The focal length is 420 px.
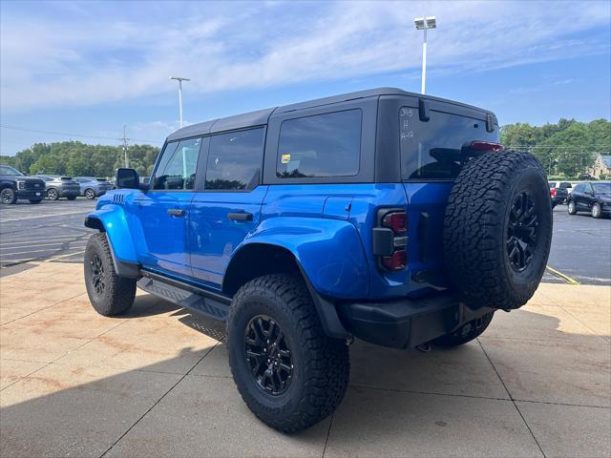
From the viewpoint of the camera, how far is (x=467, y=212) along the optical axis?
2.28 metres

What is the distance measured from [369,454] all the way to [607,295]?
5.10 meters

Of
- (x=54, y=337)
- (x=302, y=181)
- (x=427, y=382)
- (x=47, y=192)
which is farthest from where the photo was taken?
(x=47, y=192)

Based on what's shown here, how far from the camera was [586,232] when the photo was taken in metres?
12.6

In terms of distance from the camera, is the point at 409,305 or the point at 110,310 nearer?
the point at 409,305

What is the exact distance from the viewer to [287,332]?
8.05 feet

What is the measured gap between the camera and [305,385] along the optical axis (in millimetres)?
2363

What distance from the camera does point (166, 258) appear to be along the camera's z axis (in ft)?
12.8

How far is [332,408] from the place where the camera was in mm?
2449

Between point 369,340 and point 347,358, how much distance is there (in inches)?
11.3

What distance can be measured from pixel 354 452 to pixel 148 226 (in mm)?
2817

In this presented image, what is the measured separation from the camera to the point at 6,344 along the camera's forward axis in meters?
3.95

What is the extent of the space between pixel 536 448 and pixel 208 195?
2.80 m

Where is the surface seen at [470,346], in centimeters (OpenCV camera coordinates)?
(158, 113, 401)

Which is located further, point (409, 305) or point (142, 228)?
point (142, 228)

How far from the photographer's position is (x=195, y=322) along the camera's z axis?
4613 millimetres

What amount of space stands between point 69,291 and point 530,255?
5720 mm

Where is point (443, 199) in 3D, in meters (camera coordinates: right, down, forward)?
(0.82, -0.17, 2.49)

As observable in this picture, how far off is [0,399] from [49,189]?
27.4m

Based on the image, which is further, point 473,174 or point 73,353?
point 73,353

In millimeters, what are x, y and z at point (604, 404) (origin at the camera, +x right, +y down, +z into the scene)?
(2107, 1233, 2949)

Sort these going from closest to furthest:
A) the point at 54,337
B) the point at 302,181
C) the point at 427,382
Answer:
the point at 302,181, the point at 427,382, the point at 54,337

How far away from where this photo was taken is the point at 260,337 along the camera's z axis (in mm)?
2717
